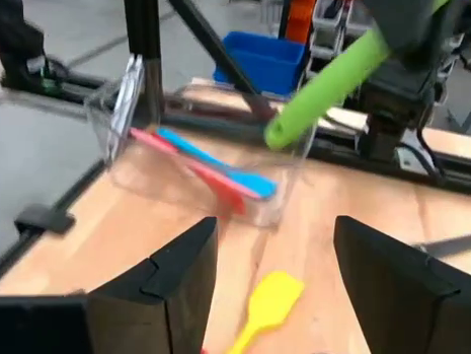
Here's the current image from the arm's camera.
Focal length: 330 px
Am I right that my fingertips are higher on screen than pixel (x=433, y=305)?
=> Yes.
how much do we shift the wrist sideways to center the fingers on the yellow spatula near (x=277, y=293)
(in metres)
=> That's 0.022 m to the right.
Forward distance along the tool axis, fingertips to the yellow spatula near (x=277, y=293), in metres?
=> 0.162 m or so.
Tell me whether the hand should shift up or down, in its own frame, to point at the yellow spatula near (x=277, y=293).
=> Shift down.
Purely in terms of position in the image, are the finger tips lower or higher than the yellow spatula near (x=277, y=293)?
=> The finger tips are higher in the image.
